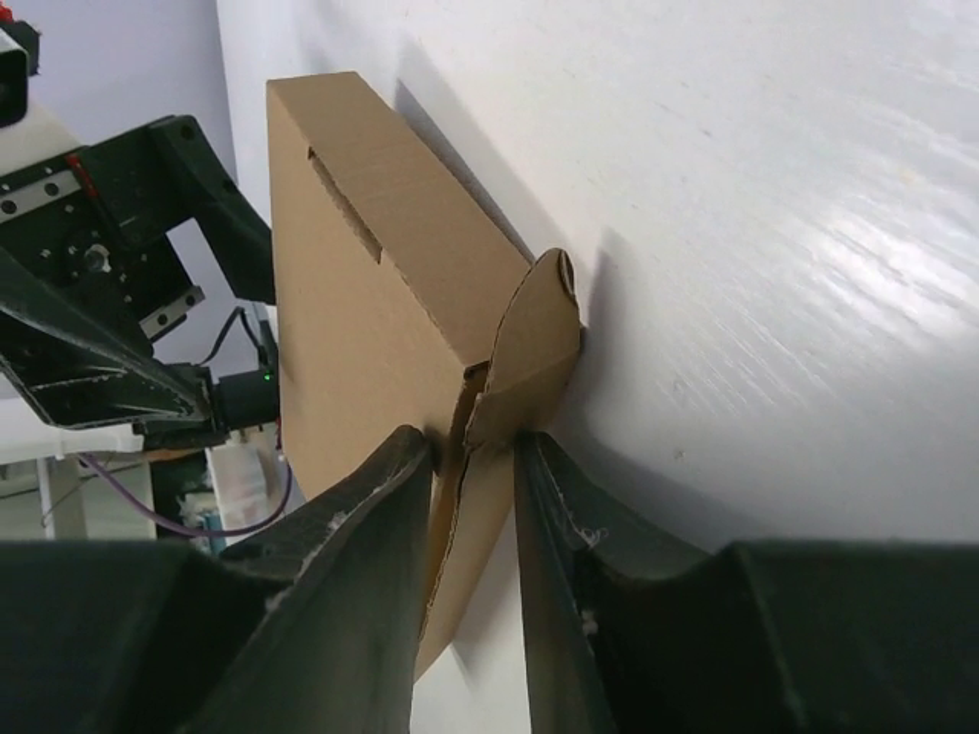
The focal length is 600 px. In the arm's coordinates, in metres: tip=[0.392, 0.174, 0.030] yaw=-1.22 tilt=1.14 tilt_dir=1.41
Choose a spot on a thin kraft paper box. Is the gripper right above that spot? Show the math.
Thin kraft paper box: pixel (419, 321)
Going straight down, the gripper lands at: (550, 417)
Offset right in the picture ≈ -0.004 m
Offset up in the picture ≈ 0.031 m
Picture right, in the arm's axes = (cos(yaw), sin(yaw)) = (cos(-1.22), sin(-1.22)) = (0.344, -0.939)
Picture up, in the arm's axes = (-sin(yaw), cos(yaw)) = (0.939, 0.344)
Move = offset right · picture right + offset up · picture up = -0.004 · (0.344, -0.939) + 0.031 · (0.939, 0.344) = (0.028, 0.014) m
New position = tip + move = (0.392, 0.174) + (0.028, 0.014) = (0.420, 0.188) m
Length of the move = √(0.028² + 0.014²) = 0.031 m
Lined up (within 0.02 m)? 0.031 ≥ 0.02, so no
